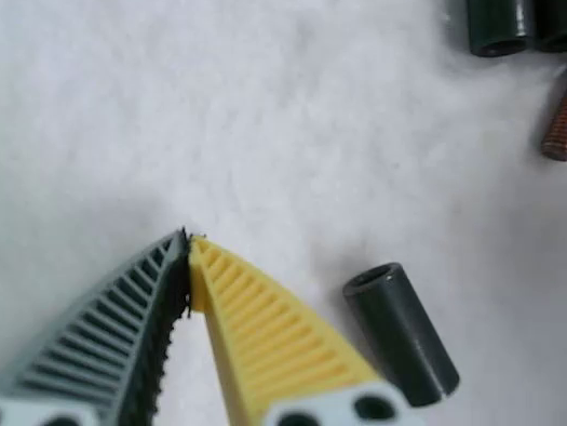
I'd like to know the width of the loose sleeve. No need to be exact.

Approximately 17 mm.

